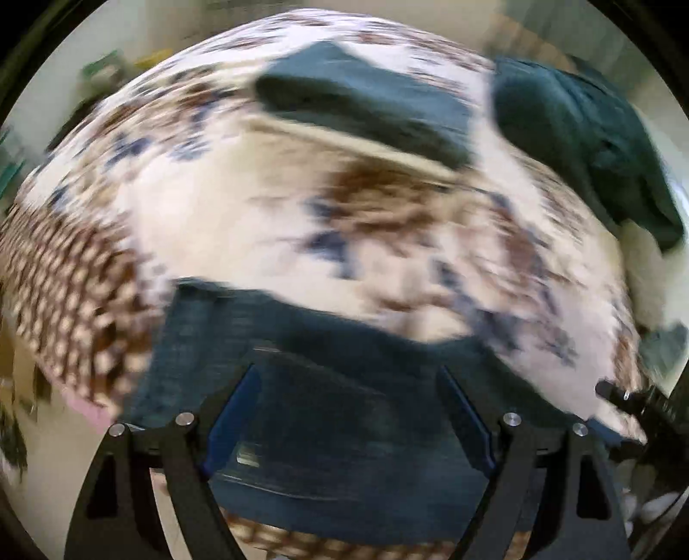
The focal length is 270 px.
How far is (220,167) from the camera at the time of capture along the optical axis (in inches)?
10.74

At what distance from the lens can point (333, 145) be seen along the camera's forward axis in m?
0.300

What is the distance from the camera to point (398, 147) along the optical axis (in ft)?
0.971

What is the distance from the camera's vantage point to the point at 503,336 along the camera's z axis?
0.847ft

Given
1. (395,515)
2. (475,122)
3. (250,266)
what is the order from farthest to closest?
1. (475,122)
2. (250,266)
3. (395,515)

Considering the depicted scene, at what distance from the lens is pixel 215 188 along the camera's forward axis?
0.262m

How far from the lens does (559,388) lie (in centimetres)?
24.4

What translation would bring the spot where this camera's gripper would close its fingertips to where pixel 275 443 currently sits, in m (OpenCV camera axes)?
(-0.049, 0.076, 0.040)

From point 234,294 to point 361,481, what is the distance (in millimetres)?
186

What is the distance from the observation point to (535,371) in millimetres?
248

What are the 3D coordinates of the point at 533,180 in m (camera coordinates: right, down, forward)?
(0.390, -0.232, 0.393)

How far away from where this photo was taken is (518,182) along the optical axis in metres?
0.378

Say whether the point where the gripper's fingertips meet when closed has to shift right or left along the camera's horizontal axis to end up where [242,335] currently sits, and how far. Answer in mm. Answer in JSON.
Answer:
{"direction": "left", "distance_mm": 76}

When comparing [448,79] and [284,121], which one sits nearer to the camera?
[284,121]

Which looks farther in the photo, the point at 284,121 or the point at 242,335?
the point at 284,121

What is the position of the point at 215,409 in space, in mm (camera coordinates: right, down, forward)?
(-42, 38, 75)

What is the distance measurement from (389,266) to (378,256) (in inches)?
0.62

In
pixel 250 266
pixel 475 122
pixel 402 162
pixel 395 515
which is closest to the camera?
pixel 395 515

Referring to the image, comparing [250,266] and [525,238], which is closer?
[250,266]

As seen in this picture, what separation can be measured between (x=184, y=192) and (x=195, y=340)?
18.5cm

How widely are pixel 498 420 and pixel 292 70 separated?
0.368 m

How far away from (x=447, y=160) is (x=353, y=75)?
0.168 metres

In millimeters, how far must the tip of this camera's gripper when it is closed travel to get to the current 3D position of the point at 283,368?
79

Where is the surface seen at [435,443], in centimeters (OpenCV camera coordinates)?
(8.3, 13.2, 19.7)

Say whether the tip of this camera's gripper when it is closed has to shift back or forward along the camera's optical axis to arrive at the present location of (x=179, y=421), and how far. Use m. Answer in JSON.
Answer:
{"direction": "back", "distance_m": 0.065}

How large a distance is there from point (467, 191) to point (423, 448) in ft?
1.124

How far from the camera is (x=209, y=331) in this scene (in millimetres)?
186
